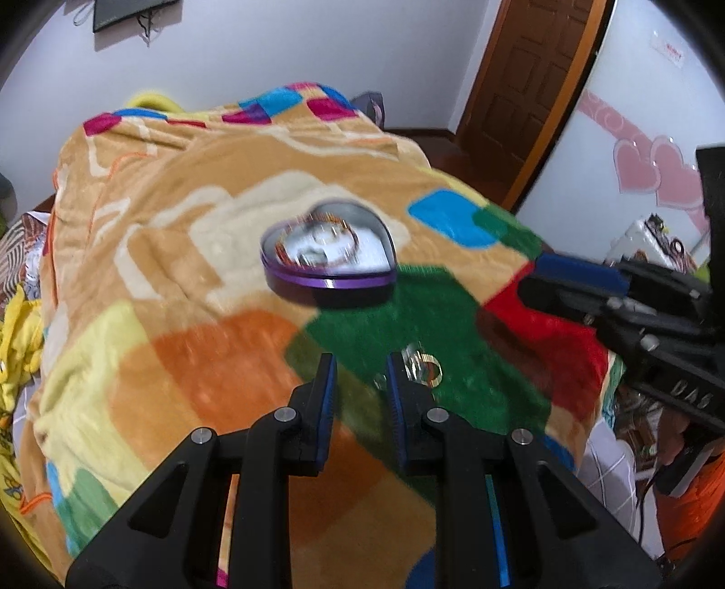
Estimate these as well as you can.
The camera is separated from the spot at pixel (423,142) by 1836 mm.
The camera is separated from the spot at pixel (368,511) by 108 mm.
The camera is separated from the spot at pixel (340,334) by 189 mm.
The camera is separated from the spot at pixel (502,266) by 249 mm.
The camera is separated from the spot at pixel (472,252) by 259 mm.
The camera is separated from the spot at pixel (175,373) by 126 mm.
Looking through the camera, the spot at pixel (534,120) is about 1269 mm away.
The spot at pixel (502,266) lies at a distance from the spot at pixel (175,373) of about 281 mm.
